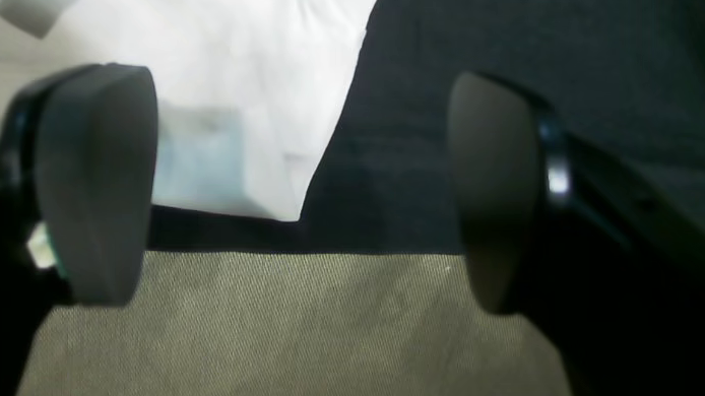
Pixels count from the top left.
Query: i need the depth for the point at x=203, y=315
Round it. Use a full sentence.
Result: The camera's distance to the point at x=203, y=315 comes out to 24 centimetres.
Query: In terms of distance from the camera, does the point at x=201, y=194 exceed the point at x=258, y=310?
Result: no
Query: I want to know how far the point at x=427, y=148 is from the camera. Round it. Use a full sentence.
Result: Seen from the camera, the point at x=427, y=148 lies at a depth of 23 centimetres.
Query: What's the spatial distance between the point at x=203, y=315 and the point at x=511, y=207? Round it. Use a full sentence.
Result: From the point at x=203, y=315 to the point at x=511, y=207 it is 18 centimetres.
Query: I'd like to know which is nearer the camera: the point at x=82, y=118 or the point at x=339, y=271. Use a full sentence.
Result: Comparing the point at x=82, y=118 and the point at x=339, y=271, the smaller distance from the camera belongs to the point at x=82, y=118.
Query: I'm wondering how far the point at x=339, y=271 is from the point at x=258, y=310. Round it. Use a full sentence.
Result: Between the point at x=258, y=310 and the point at x=339, y=271, the distance is 4 centimetres.
